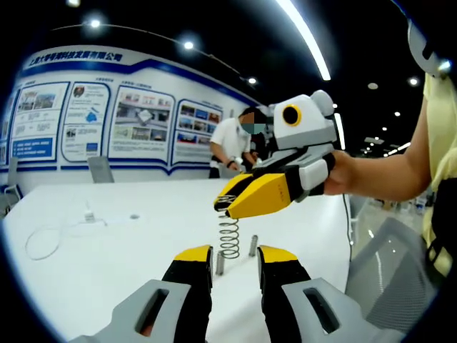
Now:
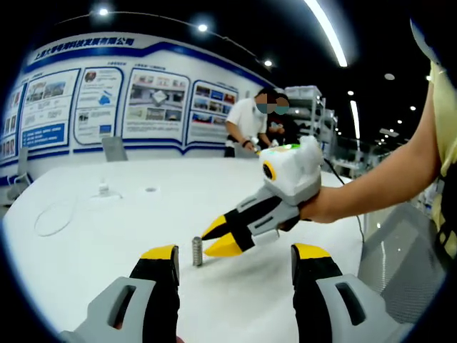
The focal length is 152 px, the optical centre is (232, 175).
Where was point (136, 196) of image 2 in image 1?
[121, 224]
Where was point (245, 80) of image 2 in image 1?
[229, 98]
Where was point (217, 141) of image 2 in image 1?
[202, 161]
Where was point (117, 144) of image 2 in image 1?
[103, 164]
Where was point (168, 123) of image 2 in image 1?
[154, 143]
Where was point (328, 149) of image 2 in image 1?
hidden
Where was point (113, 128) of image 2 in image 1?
[100, 147]
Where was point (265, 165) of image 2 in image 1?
moved
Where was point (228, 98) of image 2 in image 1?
[213, 118]
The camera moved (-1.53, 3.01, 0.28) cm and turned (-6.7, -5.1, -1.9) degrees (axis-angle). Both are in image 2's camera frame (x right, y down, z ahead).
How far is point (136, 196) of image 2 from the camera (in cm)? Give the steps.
In image 1: (121, 224)
Lens distortion: too large to triangulate
Depth ≈ 40.2 cm
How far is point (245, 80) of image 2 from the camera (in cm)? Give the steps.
In image 1: (229, 98)
Lens distortion: too large to triangulate
Depth ≈ 271.9 cm
